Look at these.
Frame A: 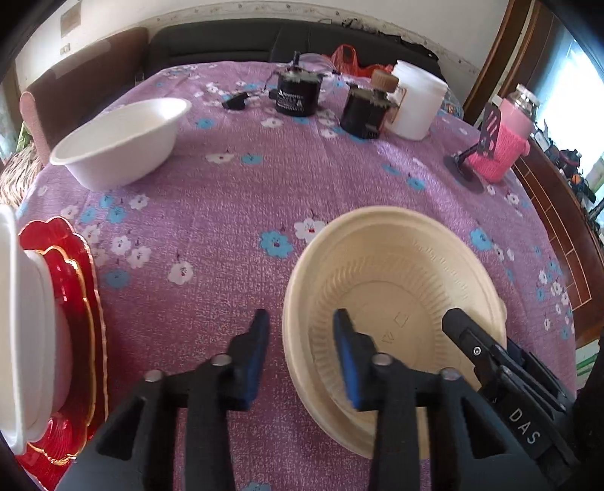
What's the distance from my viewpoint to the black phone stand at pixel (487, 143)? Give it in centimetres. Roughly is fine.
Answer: 22 centimeters
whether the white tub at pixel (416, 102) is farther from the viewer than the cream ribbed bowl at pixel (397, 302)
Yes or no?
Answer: yes
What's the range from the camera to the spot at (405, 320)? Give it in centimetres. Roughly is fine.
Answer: 15 centimeters
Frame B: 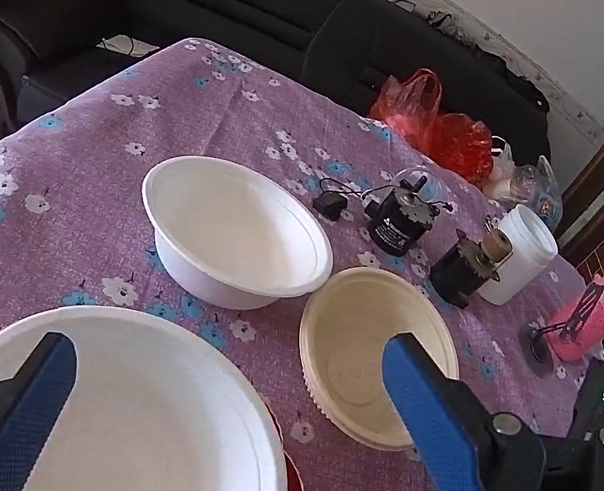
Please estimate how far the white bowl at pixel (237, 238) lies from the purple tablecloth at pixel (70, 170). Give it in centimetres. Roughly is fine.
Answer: 16 centimeters
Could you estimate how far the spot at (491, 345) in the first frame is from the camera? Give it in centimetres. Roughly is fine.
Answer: 9 centimeters
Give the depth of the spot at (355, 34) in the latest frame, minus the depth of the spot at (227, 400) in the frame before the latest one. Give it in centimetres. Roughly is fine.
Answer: 122 centimeters
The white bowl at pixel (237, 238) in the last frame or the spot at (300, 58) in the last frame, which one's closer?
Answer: the white bowl at pixel (237, 238) in the last frame
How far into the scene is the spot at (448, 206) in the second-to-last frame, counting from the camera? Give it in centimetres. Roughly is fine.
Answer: 21 centimeters
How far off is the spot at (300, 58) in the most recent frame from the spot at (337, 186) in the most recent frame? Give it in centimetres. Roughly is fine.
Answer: 98 centimeters
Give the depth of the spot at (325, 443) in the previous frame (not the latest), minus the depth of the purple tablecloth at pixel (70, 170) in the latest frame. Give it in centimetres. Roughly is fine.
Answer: -21 centimeters
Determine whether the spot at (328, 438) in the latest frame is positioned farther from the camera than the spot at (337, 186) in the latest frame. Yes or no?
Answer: no
